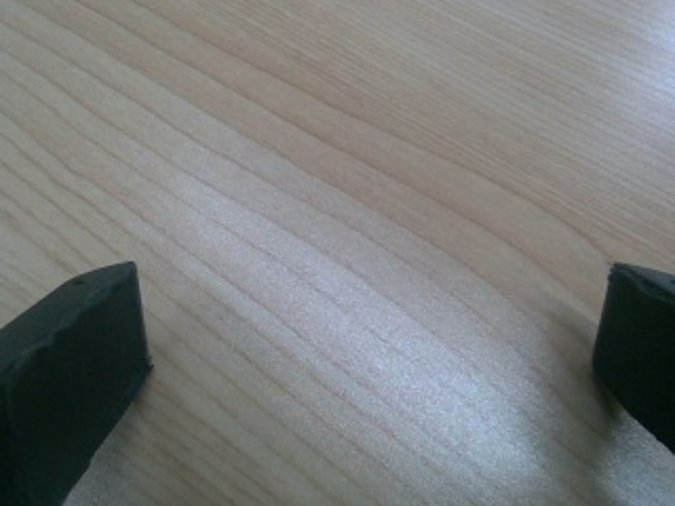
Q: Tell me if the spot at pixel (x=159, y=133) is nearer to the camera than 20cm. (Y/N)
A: Y
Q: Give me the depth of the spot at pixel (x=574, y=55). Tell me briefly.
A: Somewhere near 13.9cm.
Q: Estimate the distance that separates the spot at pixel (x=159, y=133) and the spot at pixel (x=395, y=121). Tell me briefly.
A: Estimated: 6.5cm.
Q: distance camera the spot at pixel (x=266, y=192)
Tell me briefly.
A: Around 11.6cm.
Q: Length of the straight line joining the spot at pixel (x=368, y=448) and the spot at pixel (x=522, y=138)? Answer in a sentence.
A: My estimate is 9.0cm.
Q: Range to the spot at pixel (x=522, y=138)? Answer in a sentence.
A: It's about 12.5cm away.
